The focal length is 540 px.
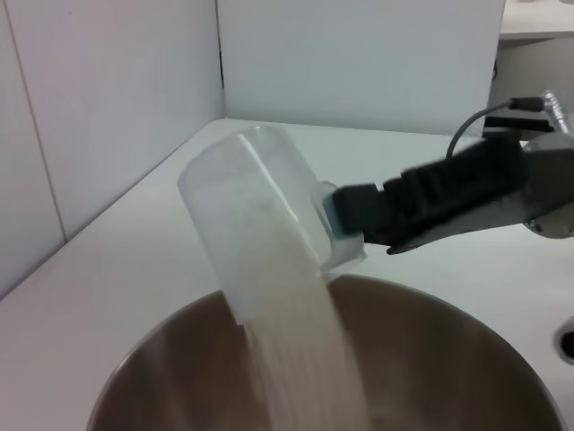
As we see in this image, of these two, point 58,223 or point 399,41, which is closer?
point 58,223

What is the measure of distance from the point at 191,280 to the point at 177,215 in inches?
4.75

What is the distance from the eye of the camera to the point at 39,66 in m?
0.49

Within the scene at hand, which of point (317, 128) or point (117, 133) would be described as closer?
point (117, 133)

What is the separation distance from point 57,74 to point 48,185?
0.339 ft

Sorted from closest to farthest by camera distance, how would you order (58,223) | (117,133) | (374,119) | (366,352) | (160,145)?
1. (366,352)
2. (58,223)
3. (117,133)
4. (160,145)
5. (374,119)

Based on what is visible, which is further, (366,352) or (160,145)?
(160,145)

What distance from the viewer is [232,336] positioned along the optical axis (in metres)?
0.34

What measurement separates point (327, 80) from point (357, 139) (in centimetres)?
10.4

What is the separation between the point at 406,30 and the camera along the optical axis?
2.389ft

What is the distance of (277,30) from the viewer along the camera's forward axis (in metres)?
0.78

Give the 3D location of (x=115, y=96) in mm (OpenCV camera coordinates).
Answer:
(-181, -133, 600)

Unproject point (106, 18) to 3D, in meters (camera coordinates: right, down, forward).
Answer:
(-0.180, -0.205, 0.568)

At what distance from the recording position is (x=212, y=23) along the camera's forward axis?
31.21 inches

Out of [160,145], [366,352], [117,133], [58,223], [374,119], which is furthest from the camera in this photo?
[374,119]

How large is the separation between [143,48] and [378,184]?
317mm

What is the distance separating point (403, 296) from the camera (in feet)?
1.09

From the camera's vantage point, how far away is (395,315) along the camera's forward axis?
0.34 meters

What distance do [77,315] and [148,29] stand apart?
355 millimetres

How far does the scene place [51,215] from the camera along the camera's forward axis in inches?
20.83

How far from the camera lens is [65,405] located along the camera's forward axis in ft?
1.23

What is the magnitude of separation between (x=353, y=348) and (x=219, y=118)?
0.59 meters

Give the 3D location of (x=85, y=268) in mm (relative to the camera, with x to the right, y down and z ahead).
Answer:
(-182, 47, 512)
